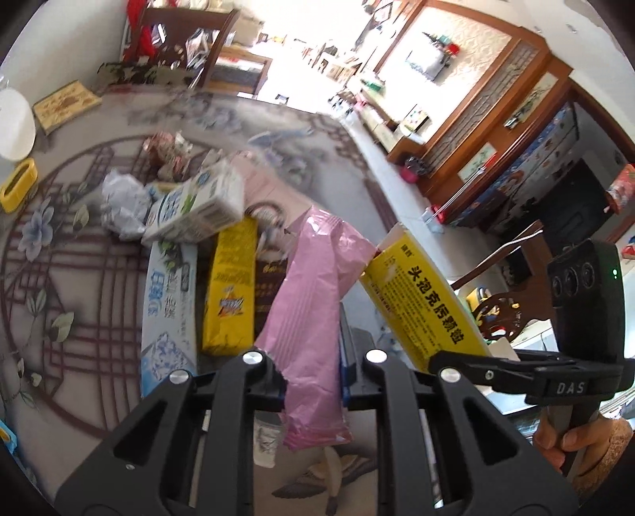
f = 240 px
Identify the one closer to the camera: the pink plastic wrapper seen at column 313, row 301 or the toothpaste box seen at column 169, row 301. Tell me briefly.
The pink plastic wrapper sits closer.
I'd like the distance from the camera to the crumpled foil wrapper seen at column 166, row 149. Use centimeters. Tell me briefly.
It's roughly 24.6 cm from the lens.
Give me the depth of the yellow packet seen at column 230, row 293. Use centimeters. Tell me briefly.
I'd say 18.6 cm.
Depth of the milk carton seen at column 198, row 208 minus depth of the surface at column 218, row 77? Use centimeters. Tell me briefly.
I'd say -133.8 cm.
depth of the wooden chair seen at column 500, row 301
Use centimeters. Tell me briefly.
Maybe 57.2 cm.
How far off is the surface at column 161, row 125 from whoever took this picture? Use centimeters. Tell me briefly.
Estimated at 33.2 cm.
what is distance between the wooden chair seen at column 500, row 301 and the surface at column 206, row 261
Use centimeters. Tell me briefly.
76.6 cm or so.
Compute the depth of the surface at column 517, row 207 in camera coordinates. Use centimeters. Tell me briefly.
Depth: 249.0 cm.
